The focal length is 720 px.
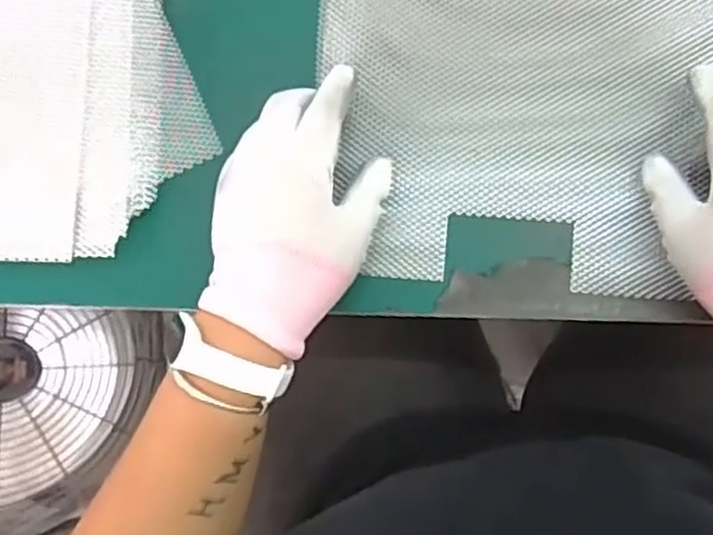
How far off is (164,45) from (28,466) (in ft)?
2.39

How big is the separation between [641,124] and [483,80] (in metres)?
0.10

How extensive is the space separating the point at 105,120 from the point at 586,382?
0.44 m

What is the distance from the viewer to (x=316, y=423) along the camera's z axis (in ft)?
1.89

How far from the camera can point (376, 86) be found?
0.45m

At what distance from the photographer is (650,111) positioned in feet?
1.39

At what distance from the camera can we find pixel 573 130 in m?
0.44

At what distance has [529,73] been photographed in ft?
1.48

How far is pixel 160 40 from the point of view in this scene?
1.462 feet

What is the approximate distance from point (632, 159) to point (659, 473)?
194 millimetres

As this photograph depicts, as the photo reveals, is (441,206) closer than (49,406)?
Yes

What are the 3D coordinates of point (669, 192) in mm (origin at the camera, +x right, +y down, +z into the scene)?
(174, -42, 386)

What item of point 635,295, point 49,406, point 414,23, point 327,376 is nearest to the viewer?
point 635,295

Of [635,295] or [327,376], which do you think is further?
[327,376]

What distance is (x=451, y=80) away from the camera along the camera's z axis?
0.45 metres

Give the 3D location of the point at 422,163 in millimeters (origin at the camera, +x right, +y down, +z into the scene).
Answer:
(42, -65, 446)

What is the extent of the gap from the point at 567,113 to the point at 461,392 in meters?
0.28

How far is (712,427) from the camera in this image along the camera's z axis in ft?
1.80

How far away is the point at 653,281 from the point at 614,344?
22.4 centimetres

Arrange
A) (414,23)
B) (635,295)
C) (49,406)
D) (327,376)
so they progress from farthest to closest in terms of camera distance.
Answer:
(49,406) → (327,376) → (414,23) → (635,295)

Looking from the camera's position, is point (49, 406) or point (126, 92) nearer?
point (126, 92)

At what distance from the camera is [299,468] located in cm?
56.7

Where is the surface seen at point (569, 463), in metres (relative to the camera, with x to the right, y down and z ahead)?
(0.092, 0.083, 0.305)
